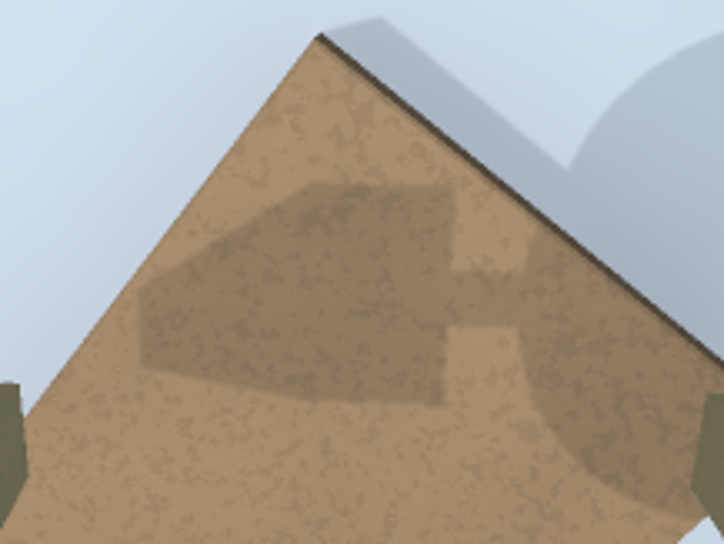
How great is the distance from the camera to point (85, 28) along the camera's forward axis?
6.20 inches

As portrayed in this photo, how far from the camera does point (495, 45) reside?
160 mm

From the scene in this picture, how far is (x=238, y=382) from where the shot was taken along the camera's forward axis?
0.15 metres

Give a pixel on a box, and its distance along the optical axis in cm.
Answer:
(331,478), 15.2 cm

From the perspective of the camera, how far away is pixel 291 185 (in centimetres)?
13.5
